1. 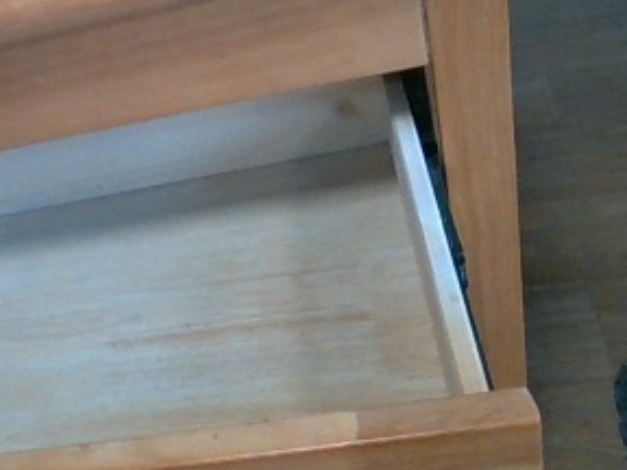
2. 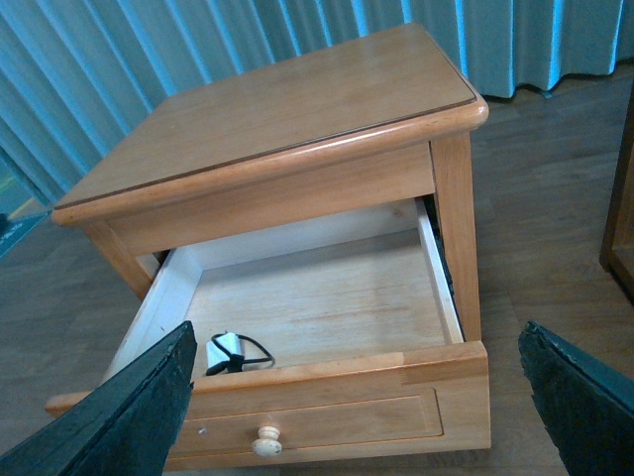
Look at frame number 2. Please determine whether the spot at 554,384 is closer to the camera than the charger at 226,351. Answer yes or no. Yes
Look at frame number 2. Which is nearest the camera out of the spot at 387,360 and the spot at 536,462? The spot at 387,360
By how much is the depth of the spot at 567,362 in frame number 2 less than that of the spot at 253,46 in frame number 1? 324 millimeters
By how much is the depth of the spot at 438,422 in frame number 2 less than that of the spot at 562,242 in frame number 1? 548 millimeters
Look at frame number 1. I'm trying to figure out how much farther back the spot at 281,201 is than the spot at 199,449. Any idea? 237 millimeters
